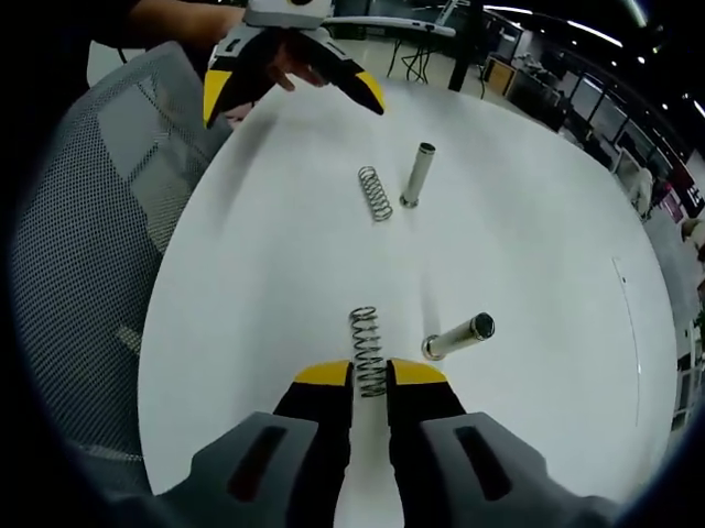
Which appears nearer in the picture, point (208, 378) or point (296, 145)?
point (208, 378)

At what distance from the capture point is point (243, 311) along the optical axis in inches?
5.11

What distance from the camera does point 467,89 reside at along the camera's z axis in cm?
274.2

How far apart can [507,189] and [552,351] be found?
0.605ft

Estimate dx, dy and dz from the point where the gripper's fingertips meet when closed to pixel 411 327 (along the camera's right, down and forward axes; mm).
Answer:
(26, -20, 11)

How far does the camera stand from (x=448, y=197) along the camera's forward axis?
0.20m

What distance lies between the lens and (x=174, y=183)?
0.574 feet

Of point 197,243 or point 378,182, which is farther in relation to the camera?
point 378,182

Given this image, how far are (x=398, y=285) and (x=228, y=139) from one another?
0.27 metres

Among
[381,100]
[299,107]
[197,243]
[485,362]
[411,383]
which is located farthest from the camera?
[299,107]

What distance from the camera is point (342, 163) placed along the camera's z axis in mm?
210

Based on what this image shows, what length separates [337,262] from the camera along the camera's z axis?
155mm

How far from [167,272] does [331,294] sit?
5.23 inches

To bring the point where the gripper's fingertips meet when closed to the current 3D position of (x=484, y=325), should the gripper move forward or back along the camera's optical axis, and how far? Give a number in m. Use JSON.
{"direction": "back", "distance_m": 0.044}

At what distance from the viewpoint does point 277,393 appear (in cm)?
10.8

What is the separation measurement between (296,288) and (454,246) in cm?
12.0

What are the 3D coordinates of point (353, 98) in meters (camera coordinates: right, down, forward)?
(-0.009, -0.154, 0.184)

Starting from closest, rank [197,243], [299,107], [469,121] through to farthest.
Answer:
[197,243], [299,107], [469,121]

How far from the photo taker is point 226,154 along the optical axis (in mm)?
210

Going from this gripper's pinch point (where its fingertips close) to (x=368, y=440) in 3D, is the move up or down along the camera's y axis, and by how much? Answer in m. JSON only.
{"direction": "down", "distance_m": 0.037}

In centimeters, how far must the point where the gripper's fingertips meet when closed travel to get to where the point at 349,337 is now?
2.1

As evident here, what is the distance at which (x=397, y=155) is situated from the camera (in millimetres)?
227

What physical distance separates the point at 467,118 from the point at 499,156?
0.12 metres

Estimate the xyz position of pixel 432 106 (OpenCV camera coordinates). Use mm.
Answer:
(123, -269, 331)

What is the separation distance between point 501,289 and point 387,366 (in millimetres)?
109

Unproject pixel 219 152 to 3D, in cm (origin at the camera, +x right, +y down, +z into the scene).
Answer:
(-16.5, -12.5, 21.3)

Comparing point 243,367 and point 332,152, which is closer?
point 243,367
